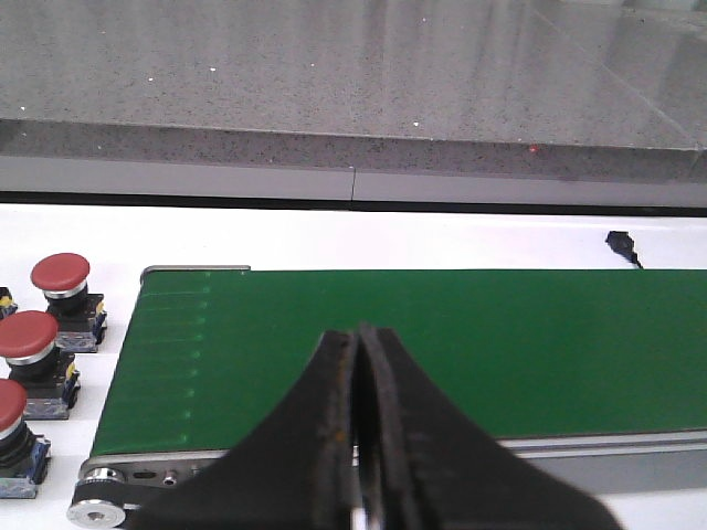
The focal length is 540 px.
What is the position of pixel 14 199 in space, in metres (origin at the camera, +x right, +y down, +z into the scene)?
(-0.354, -0.043, 0.569)

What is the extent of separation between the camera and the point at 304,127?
0.55 m

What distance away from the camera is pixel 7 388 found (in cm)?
31.1

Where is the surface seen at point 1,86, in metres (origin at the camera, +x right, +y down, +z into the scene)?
(-0.363, -0.158, 0.561)

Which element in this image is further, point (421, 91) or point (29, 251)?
point (421, 91)

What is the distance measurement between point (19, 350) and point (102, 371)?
0.292ft

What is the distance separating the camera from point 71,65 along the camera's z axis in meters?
0.62

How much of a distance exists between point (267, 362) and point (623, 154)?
1.504ft

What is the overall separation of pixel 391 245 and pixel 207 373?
10.88 inches

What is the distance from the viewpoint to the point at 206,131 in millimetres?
535

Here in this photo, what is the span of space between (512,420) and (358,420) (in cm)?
24.7

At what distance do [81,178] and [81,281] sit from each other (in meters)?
0.22

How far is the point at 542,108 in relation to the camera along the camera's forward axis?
0.65 meters

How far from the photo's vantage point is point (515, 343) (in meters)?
0.38

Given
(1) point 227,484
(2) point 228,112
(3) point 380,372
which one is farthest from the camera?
(2) point 228,112

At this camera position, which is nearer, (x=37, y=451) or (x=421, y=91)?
(x=37, y=451)

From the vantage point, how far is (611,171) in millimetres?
609

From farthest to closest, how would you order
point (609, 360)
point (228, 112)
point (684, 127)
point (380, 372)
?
point (684, 127)
point (228, 112)
point (609, 360)
point (380, 372)

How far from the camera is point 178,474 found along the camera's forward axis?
11.66 inches

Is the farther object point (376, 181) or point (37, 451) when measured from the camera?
point (376, 181)

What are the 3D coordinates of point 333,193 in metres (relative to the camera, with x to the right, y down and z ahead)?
(-0.024, -0.052, 0.603)

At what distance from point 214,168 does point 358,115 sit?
16.3 centimetres

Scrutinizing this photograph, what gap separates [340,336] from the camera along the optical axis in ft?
0.37
